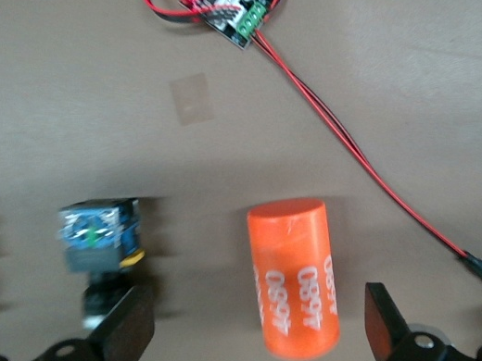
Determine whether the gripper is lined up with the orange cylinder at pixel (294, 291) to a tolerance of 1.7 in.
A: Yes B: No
A
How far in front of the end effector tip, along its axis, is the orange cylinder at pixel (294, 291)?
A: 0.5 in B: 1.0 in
B
